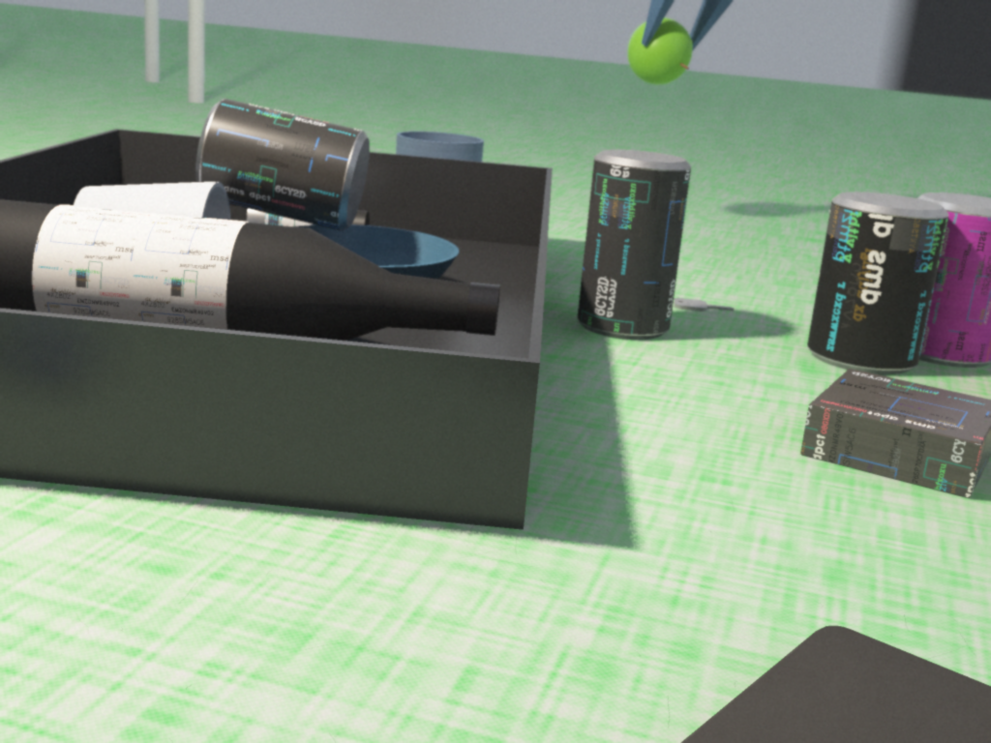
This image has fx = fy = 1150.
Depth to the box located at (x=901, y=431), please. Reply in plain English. 0.576 meters from the camera.
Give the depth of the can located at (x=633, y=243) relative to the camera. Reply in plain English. Roughly 0.770 meters from the viewpoint.
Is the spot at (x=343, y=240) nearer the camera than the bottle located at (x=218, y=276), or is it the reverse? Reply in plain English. That's the bottle located at (x=218, y=276).
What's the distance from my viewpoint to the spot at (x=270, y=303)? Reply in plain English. Looks like 0.645 meters.
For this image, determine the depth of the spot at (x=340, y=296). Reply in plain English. It's about 0.654 meters away.
